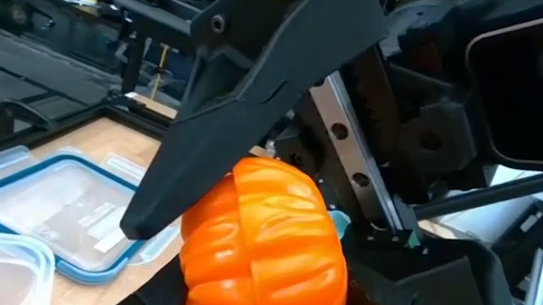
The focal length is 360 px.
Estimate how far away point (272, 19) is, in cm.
10.5
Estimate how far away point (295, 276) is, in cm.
7.3
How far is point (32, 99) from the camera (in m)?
2.444
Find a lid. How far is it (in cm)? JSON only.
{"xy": [55, 198], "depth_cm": 39.1}
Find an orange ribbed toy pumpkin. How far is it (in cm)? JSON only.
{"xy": [263, 259], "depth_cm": 7.4}
